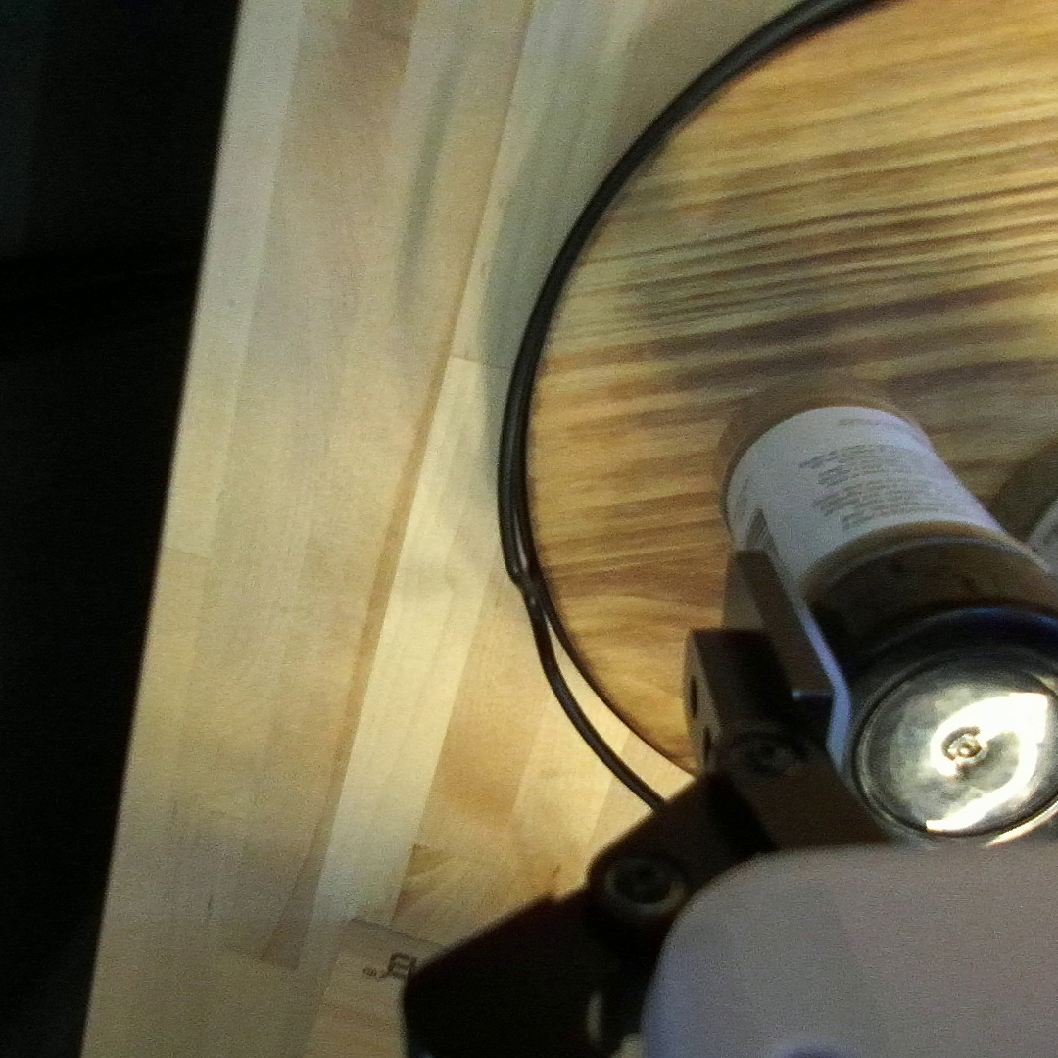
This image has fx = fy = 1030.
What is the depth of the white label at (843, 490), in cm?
19.2
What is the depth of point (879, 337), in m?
0.252
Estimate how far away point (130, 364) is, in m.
0.593
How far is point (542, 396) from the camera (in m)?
0.265
